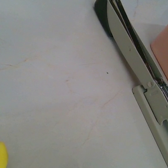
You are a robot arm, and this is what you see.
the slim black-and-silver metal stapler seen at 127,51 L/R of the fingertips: Right.
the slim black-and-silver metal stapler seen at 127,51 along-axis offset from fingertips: 5 inches.
